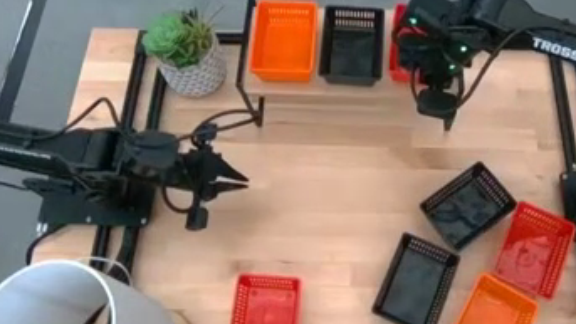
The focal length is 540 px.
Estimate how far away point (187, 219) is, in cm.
88.2
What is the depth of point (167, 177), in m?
0.860
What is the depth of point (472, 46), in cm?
77.6
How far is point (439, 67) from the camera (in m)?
0.856
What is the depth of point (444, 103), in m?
0.860
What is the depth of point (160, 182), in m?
0.862
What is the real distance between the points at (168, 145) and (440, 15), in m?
0.443
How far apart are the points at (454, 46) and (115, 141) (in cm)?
53.9
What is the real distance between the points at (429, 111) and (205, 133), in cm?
37.8
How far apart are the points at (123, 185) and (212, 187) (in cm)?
16.5
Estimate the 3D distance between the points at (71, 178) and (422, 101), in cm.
60.1
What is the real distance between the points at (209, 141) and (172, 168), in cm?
7.5
